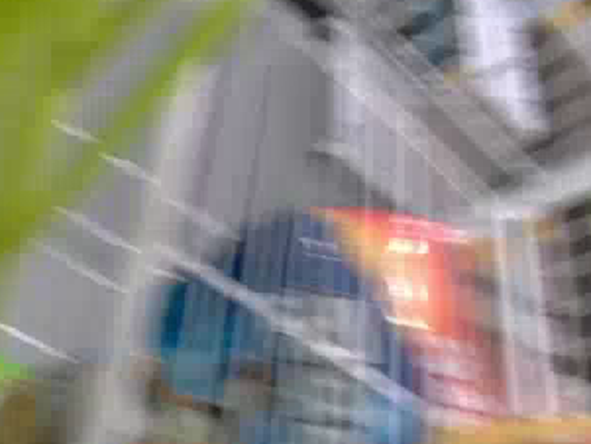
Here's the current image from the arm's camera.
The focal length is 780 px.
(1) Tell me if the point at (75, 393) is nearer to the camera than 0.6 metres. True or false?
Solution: true
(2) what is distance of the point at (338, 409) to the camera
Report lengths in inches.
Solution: 14.5
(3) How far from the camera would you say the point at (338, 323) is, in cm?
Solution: 39.0
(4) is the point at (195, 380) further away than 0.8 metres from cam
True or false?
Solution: false
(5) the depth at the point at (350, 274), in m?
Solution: 0.410
